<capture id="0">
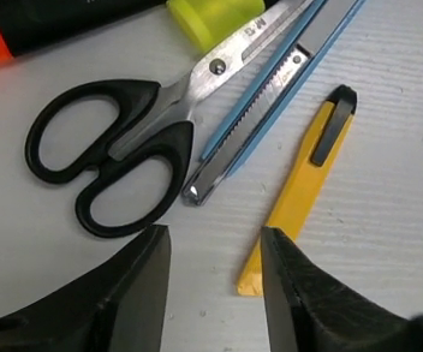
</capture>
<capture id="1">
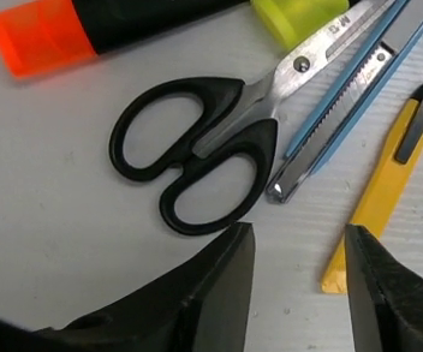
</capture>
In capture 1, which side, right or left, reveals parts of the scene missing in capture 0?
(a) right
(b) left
(b)
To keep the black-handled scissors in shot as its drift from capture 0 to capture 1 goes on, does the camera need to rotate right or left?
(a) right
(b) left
(a)
